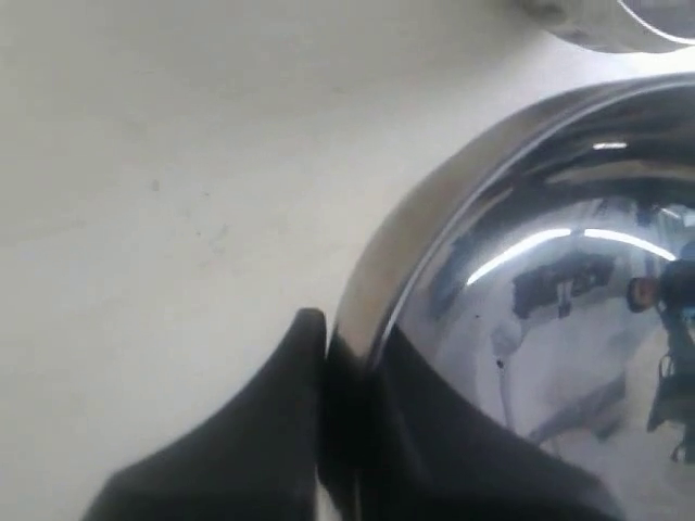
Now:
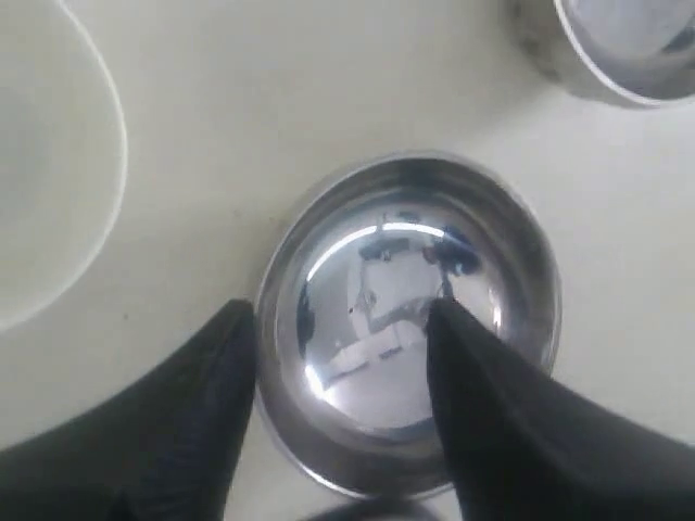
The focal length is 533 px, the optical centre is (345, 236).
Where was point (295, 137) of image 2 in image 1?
[243, 64]
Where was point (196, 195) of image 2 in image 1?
[106, 139]
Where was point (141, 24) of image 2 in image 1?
out of view
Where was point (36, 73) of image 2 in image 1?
out of view
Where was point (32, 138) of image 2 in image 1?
out of view
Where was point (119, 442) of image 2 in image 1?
on the gripper
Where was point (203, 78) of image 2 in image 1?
out of view
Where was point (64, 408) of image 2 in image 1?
out of view
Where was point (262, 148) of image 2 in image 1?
[198, 76]
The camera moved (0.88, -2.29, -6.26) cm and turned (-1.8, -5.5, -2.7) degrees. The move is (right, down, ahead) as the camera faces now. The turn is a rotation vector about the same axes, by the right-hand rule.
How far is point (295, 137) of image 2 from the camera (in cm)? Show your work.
In image 1: (243, 64)
Lens distortion: small
With the camera's turn undone = (243, 64) rotated by (1.8, 5.5, 2.7) degrees = (303, 44)
Shift in y = 44 − 137 = -93 px
Pixels from centre = 44 − 236 = -192 px
Depth = (focal length × move down − pixels from centre × move ahead) / shift = (533 × (-2.29) − (-192) × (-6.26)) / (-93) = (-1220.57 − 1201.92) / (-93) = -2422.49 / (-93) = 26.0 cm
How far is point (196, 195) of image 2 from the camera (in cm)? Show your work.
In image 1: (106, 139)
Lens distortion: small
With the camera's turn undone = (106, 139) rotated by (1.8, 5.5, 2.7) degrees = (169, 116)
Shift in y = 116 − 195 = -79 px
Pixels from centre = 116 − 236 = -120 px
Depth = (focal length × move down − pixels from centre × move ahead) / shift = (533 × (-2.29) − (-120) × (-6.26)) / (-79) = (-1220.57 − 751.2) / (-79) = -1971.77 / (-79) = 25.0 cm
